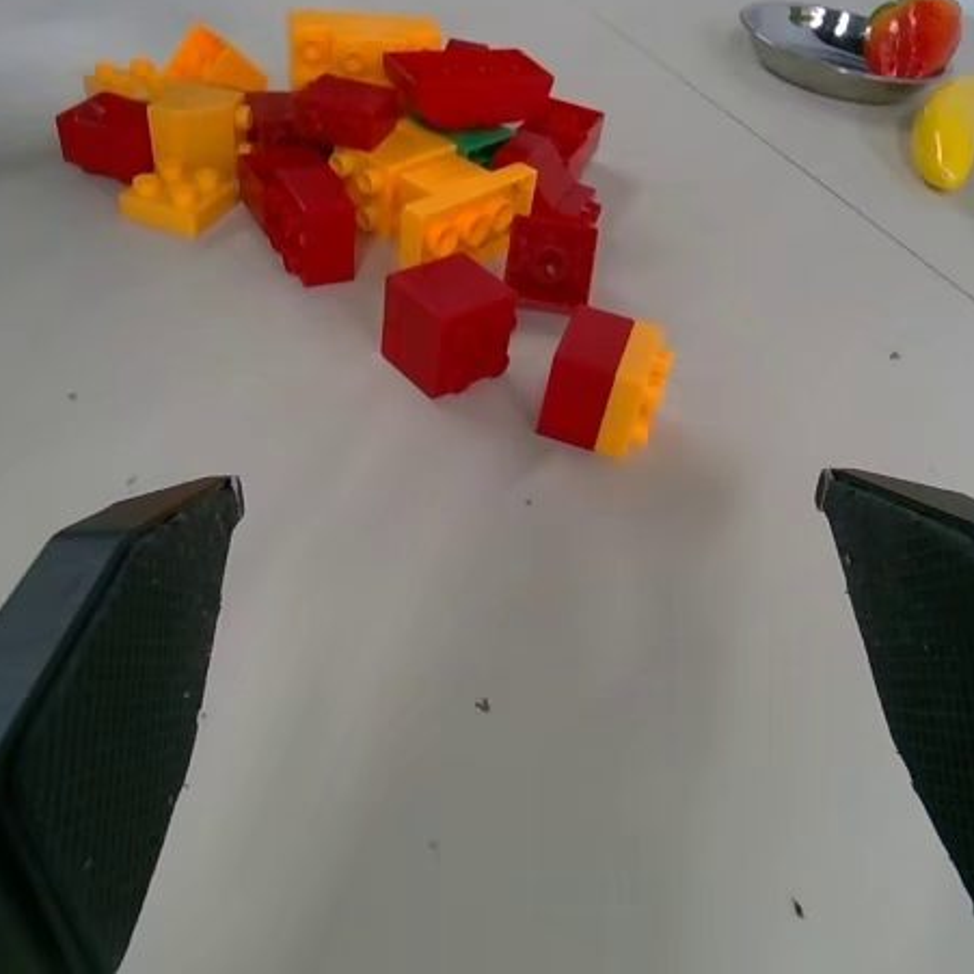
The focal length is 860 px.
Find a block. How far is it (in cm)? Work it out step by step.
Pixel: (450, 314)
Opposite edges: (449, 258), (449, 391)
Span in pixels = 391 - 258 = 133 px
Actual span: about 4.3 cm
Distance = focal length * actual span / span in pixels = 860 * 4.3 / 133 = 27.8 cm
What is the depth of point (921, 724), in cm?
8.2
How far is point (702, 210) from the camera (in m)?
0.399
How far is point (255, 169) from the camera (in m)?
0.320
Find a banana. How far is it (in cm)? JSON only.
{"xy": [968, 109], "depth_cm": 49.1}
